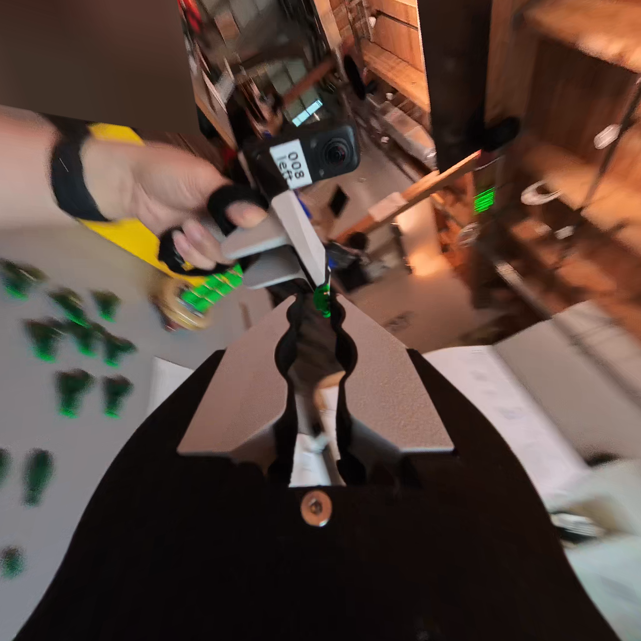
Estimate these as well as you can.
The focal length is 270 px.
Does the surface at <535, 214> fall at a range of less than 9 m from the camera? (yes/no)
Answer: Yes
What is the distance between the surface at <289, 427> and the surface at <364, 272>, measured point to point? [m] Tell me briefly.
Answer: Best guess: 3.486 m.
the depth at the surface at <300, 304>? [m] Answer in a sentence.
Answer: It's roughly 0.145 m from the lens.
